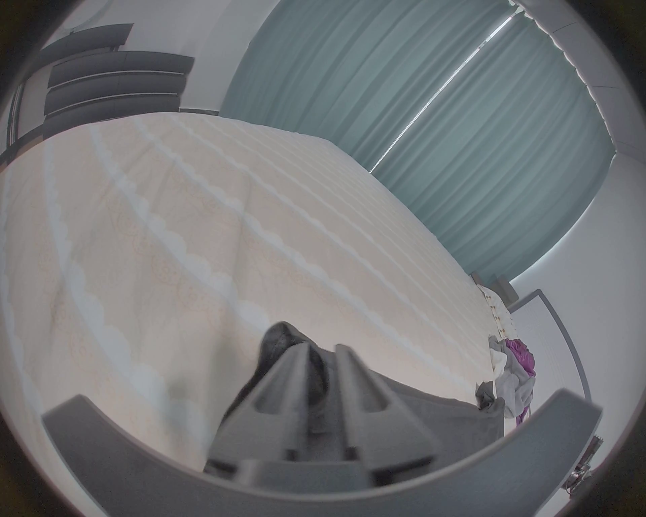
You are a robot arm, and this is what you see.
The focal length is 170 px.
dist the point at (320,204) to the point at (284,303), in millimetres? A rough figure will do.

They're about 199 mm apart.

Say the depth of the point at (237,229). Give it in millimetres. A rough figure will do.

Estimated at 155 mm.

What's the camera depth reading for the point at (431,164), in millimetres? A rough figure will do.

Its depth is about 1047 mm.

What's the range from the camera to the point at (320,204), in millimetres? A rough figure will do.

Approximately 287 mm.

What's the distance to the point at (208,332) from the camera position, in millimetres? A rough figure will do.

I'd estimate 91 mm.

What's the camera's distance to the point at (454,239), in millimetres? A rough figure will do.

Maybe 1257 mm.

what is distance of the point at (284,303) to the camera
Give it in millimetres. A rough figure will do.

137 mm from the camera.

